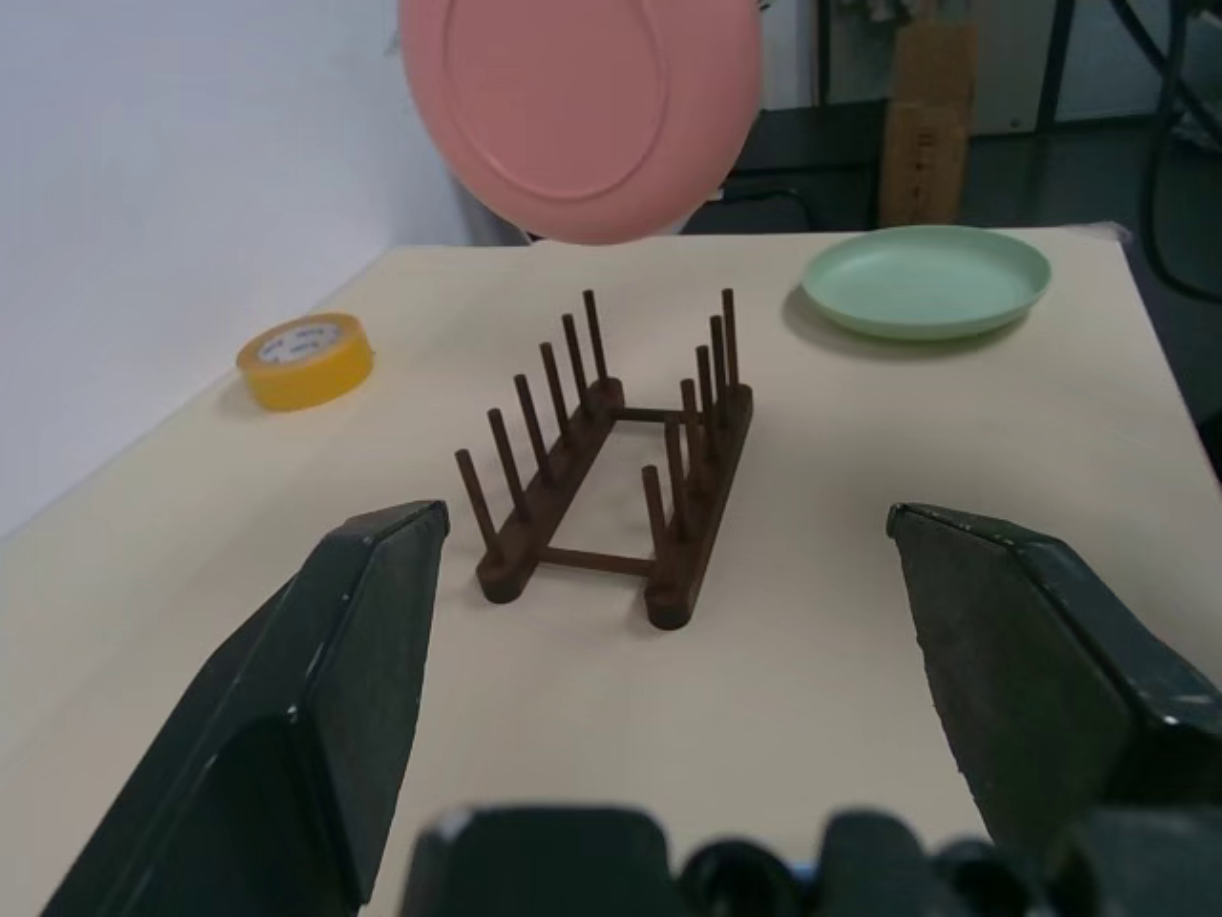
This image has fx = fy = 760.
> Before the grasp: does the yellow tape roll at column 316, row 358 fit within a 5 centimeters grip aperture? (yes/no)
No.
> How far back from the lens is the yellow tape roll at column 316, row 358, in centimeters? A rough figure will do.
Roughly 61 centimeters.
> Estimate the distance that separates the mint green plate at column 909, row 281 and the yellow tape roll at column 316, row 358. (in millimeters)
490 millimeters
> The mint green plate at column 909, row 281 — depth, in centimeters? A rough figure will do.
Roughly 62 centimeters from the viewpoint.
